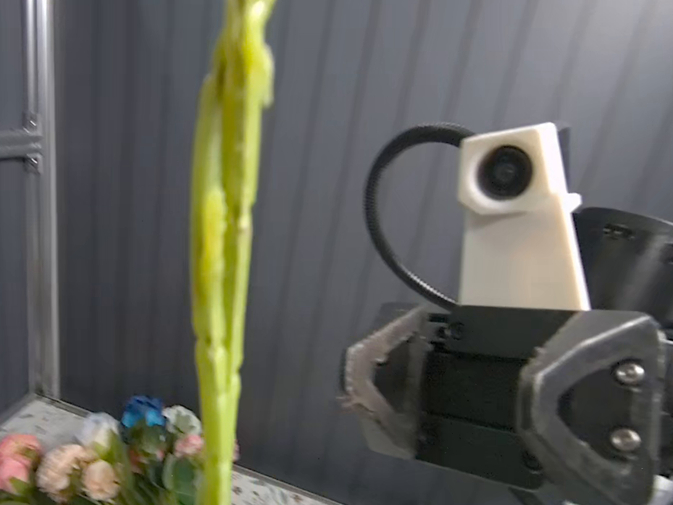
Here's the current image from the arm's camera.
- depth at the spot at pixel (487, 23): 666 mm.
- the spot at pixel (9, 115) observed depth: 694 mm.
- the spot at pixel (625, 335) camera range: 195 mm.
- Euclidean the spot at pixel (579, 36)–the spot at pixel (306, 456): 658 mm.
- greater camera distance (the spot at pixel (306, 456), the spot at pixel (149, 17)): The spot at pixel (306, 456).
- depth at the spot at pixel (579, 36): 662 mm.
